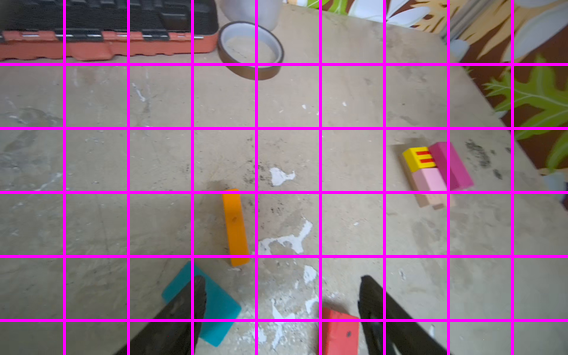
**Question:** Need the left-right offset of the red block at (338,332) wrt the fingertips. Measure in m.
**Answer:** Right 0.048 m.

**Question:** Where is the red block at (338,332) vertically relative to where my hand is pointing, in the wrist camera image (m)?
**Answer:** Down 0.096 m.

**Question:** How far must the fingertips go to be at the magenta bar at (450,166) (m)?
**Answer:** 0.271 m.

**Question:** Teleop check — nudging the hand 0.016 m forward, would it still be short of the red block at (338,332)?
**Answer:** Yes.

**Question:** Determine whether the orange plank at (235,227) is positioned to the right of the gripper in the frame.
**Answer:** No.

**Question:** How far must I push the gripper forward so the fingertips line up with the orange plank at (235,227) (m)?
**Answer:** 0.065 m.

